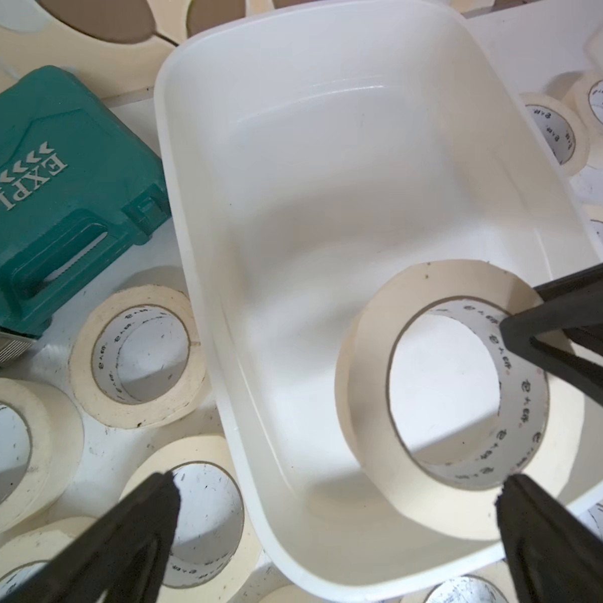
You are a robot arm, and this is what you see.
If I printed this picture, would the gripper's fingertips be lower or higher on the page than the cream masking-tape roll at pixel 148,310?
lower
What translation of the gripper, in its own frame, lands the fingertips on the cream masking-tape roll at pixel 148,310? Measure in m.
left by 0.175, down by 0.059, forward by 0.209
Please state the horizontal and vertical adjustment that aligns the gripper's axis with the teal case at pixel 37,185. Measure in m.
left by 0.273, up by 0.038
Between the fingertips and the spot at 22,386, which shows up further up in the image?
the spot at 22,386
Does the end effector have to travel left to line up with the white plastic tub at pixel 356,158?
no
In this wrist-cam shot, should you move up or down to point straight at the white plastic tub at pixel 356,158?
up
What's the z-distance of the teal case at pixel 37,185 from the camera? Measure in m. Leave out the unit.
0.304
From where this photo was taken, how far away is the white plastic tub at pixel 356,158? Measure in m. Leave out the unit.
0.392
